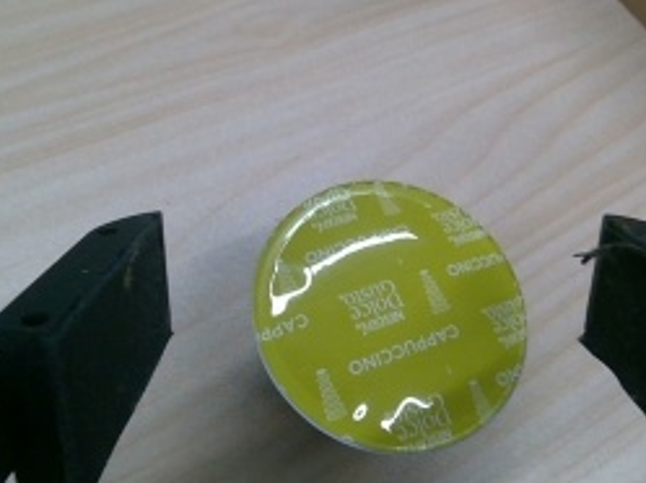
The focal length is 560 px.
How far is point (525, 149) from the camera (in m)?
0.176
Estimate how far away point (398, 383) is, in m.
0.099
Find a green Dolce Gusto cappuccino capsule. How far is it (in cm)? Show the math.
Position in the image: (387, 302)
Edge pixels: (255, 316), (525, 316)
Size in the image = 525 - 255 = 270 px
True size: about 5.2 cm
Depth = focal length * true size / size in the image = 560 * 5.2 / 270 = 10.8 cm
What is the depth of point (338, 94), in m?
0.174
